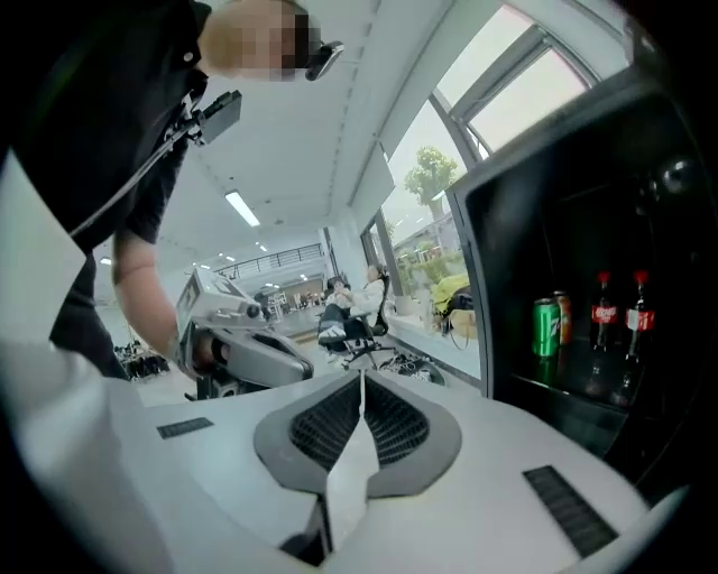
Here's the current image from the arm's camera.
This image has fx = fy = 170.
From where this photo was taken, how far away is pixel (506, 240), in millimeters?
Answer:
231mm
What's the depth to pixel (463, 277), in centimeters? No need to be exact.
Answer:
116cm
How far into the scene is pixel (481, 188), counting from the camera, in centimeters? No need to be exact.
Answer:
22cm
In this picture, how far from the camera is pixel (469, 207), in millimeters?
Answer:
253mm
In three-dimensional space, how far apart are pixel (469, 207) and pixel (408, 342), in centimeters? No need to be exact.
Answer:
187cm
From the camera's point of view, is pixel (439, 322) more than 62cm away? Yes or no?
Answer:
yes
